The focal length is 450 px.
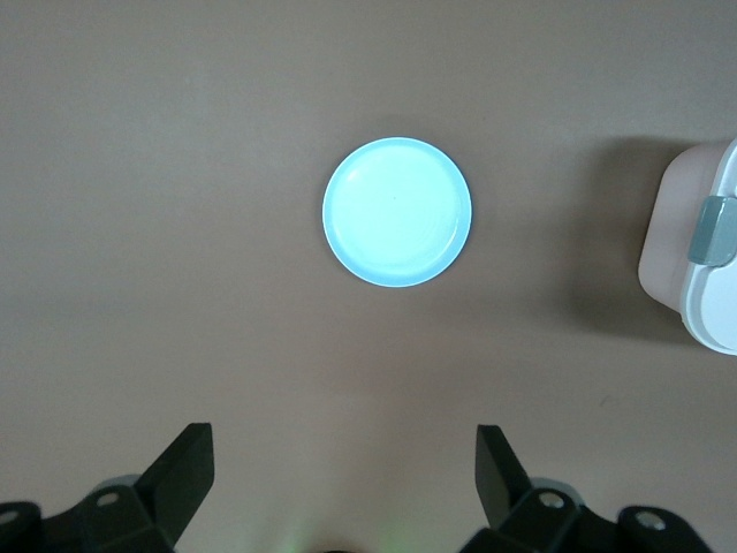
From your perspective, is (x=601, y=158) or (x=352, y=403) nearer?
(x=601, y=158)

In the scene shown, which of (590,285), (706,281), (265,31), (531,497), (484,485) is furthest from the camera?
(590,285)

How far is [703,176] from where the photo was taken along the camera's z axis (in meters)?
0.454

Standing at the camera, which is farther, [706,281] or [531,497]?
[706,281]

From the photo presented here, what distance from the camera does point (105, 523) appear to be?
95 mm

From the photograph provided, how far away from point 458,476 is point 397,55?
1.907 feet

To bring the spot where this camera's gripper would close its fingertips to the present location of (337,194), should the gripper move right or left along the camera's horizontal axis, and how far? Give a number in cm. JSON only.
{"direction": "left", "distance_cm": 3.3}

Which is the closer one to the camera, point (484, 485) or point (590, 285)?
point (484, 485)

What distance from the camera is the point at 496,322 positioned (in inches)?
23.77

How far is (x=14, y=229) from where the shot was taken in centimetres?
59.6

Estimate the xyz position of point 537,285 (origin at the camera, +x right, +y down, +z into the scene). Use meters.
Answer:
(0.219, 0.005, 0.591)

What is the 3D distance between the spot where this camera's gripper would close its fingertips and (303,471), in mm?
553

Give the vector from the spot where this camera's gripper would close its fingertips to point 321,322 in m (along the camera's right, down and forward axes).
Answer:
(-0.058, -0.007, 0.447)

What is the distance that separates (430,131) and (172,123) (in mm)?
325

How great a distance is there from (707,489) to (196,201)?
2.731ft

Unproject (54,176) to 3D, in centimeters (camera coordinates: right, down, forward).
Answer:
(-41.6, -13.7, 57.9)

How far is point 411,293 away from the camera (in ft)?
1.964

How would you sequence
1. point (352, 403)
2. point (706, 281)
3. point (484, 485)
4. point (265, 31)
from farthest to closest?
1. point (352, 403)
2. point (265, 31)
3. point (706, 281)
4. point (484, 485)

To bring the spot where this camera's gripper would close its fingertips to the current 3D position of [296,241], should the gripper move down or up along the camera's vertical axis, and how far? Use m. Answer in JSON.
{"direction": "up", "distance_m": 0.115}

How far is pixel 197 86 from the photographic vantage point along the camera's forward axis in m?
0.549

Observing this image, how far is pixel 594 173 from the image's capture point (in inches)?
21.95

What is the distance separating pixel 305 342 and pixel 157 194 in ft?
0.908

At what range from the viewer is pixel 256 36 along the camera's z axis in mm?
535

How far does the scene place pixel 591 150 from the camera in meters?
0.552

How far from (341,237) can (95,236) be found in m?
0.333

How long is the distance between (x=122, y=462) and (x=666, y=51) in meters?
0.920

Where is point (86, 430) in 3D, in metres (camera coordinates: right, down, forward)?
(-0.425, 0.222, 0.659)
